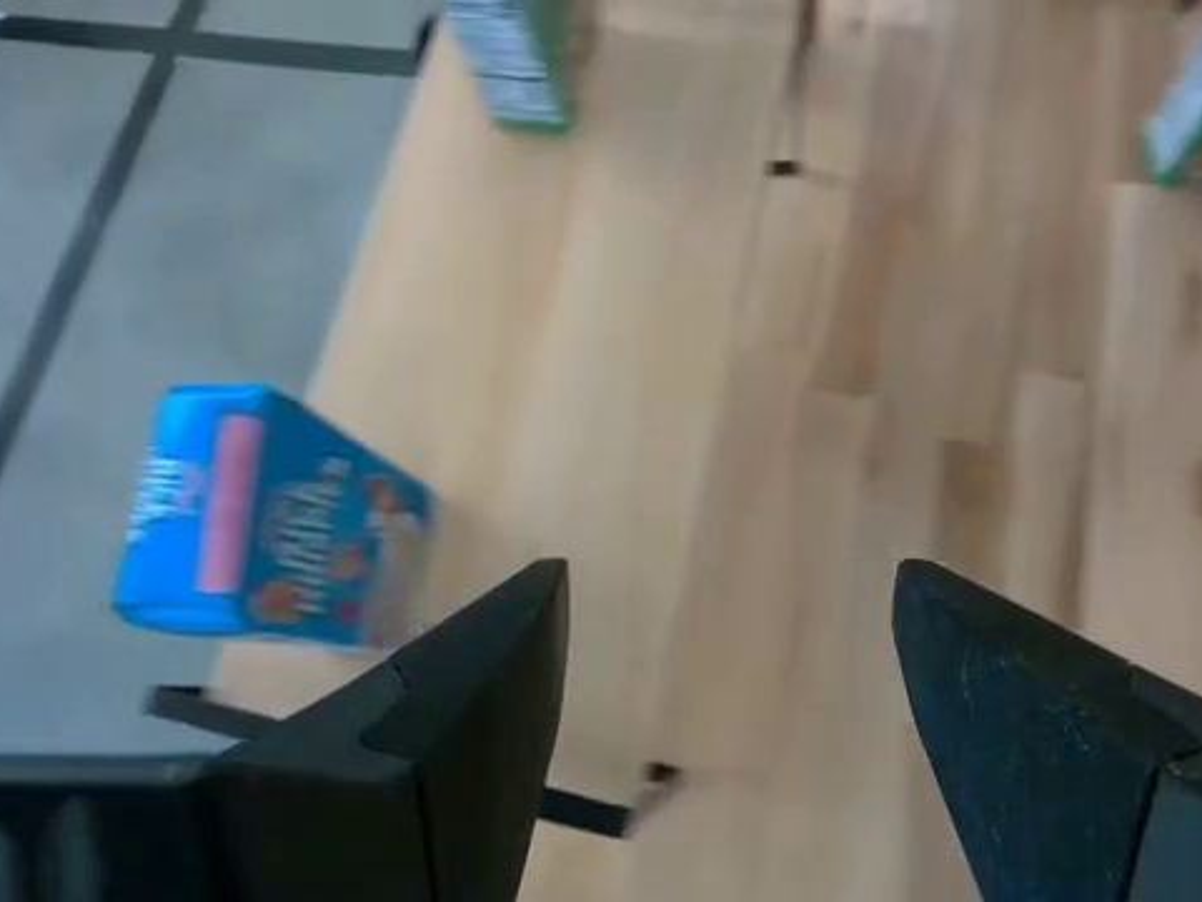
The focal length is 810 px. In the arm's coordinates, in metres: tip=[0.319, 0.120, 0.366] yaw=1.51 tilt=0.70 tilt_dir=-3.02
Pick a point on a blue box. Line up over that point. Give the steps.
Blue box: at (264, 512)
Where the gripper would land: (792, 710)
Offset right in the image: about -0.154 m
Offset up in the image: about 0.049 m
Image right, in the arm's axes = (cos(yaw), sin(yaw)) = (cos(1.51), sin(1.51)) = (0.061, 0.998)
Image up, in the arm's axes = (-sin(yaw), cos(yaw)) = (-0.998, 0.061)
Move = offset right * image right + offset up * image up = -0.154 * (0.061, 0.998) + 0.049 * (-0.998, 0.061) = (-0.058, -0.151) m
New position = tip + move = (0.319, 0.120) + (-0.058, -0.151) = (0.261, -0.031) m
Length of the move = sqrt((-0.058)^2 + (-0.151)^2) = 0.162 m
Lined up to begin with (within 0.02 m)? 0.162 >= 0.02, so no
